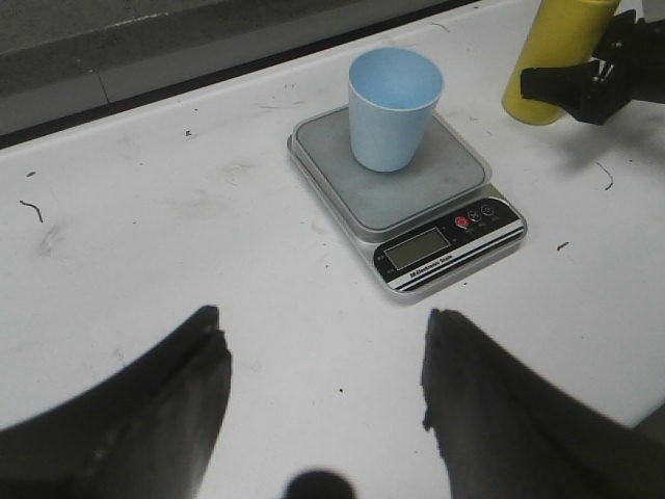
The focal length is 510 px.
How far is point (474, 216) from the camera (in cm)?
44.5
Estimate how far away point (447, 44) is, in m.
0.634
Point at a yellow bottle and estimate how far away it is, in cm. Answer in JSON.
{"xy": [566, 31], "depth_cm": 45.6}
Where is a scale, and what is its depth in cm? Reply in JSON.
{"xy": [428, 222], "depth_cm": 43.6}
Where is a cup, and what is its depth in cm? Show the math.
Location: (396, 83)
Endpoints: (396, 48), (396, 169)
Apparent size = 169 − 48 = 121 px
Real size ≈ 9.9 cm
Distance = focal length × real size / apparent size = 510 × 9.9 / 121 = 41.7 cm
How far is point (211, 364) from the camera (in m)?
0.105
